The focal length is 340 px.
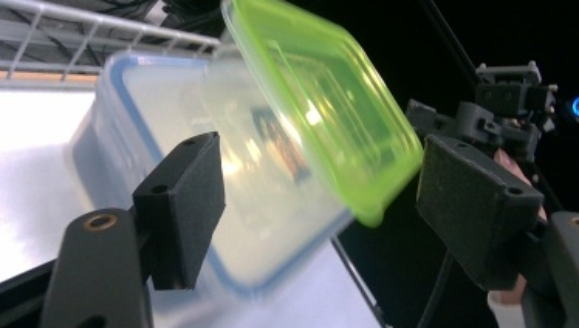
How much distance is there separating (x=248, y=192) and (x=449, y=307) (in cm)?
131.6

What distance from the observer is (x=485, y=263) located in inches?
3.15

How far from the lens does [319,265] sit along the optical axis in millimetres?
611

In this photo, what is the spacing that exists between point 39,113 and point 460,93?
1.127 meters

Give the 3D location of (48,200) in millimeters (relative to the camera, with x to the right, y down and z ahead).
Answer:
(-115, 17, 164)

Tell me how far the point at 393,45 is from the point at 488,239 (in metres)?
1.169

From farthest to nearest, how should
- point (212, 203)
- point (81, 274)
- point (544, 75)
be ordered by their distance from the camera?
point (544, 75) → point (212, 203) → point (81, 274)

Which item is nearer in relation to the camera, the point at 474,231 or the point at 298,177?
the point at 474,231

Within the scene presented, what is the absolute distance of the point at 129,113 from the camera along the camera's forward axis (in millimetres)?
137

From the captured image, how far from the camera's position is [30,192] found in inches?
6.31

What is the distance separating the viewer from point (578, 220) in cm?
6.6

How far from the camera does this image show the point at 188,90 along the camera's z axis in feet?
0.546

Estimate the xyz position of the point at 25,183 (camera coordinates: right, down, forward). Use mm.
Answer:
(-124, 9, 161)

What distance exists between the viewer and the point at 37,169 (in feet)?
0.548

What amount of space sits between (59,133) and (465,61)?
1131 millimetres

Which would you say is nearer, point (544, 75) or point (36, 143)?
point (36, 143)

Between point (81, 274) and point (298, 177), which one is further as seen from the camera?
point (298, 177)

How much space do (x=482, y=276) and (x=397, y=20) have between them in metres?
1.184

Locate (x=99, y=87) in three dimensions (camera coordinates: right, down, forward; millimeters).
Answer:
(-78, -32, 141)

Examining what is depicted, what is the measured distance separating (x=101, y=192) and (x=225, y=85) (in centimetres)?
8.6

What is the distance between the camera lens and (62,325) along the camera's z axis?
48 mm

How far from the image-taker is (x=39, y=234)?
0.509ft

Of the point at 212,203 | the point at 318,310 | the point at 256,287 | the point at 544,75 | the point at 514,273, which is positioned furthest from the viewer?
the point at 544,75
